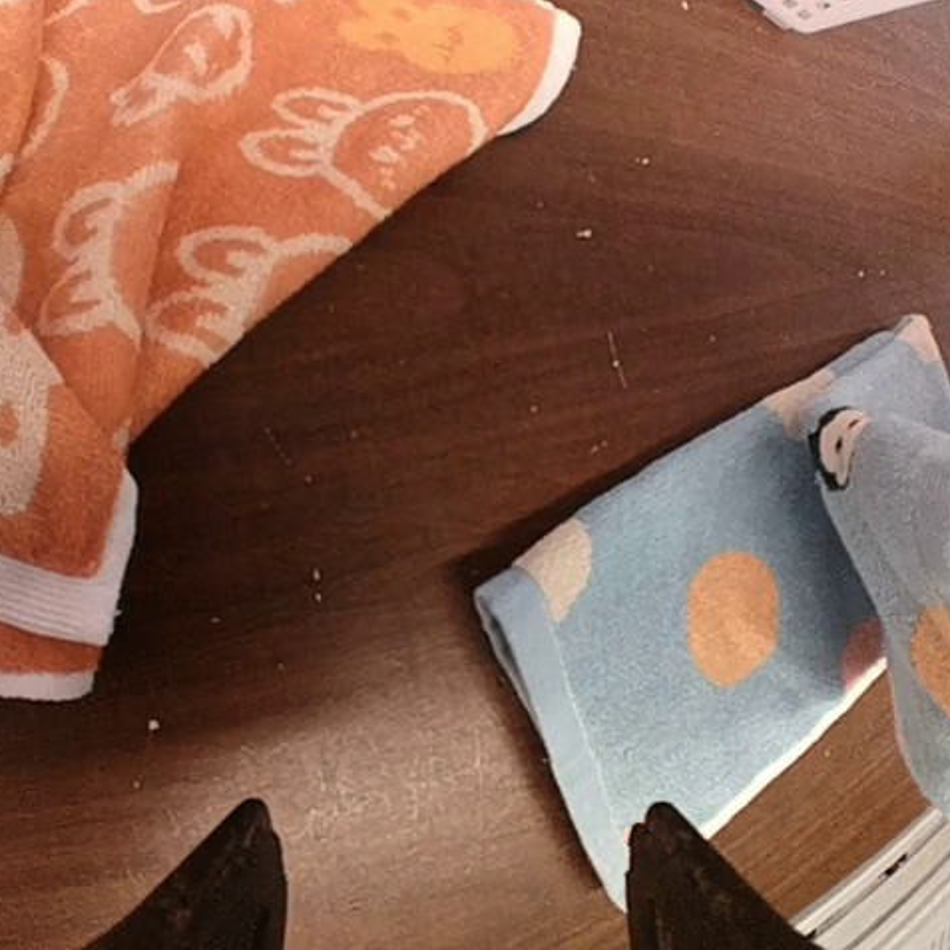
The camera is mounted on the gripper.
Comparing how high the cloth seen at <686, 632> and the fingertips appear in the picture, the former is higher.
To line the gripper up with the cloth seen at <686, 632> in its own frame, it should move 7.3 cm right and 3.6 cm down.
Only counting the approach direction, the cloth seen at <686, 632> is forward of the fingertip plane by 10.2 cm.
